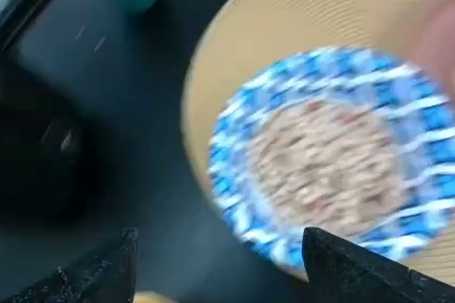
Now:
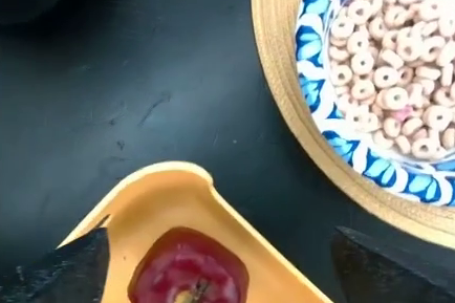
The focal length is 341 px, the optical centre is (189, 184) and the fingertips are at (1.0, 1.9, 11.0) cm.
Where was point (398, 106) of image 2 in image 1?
[312, 199]
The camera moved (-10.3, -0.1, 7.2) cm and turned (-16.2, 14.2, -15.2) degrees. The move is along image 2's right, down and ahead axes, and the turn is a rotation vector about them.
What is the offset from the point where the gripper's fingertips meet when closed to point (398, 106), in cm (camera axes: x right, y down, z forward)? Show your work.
In image 1: (312, 199)
Lens distortion: small
With the camera's turn undone = (312, 199) rotated by (16.2, -14.2, 15.2) degrees = (229, 124)
Disparity in x = 229 - 398 = -169 px
Pixels from centre = 229 - 189 = 40 px
Depth = (focal length * move right - pixels from centre * move ahead) / disparity = (341 * (-10.3) - 40 * 7.2) / (-169) = (-3512.3 - 288) / (-169) = -3800.3 / (-169) = 22.5 cm
Right of the camera ≈ 14.0 cm
Down from the camera ≈ -5.2 cm
From the fingertips = (right, down, depth) - fingertips = (14.0, -5.2, 22.5) - (1.0, 1.9, 11.0) = (13.0, -7.1, 11.5) cm
Would closing now pinch that exact spot? no
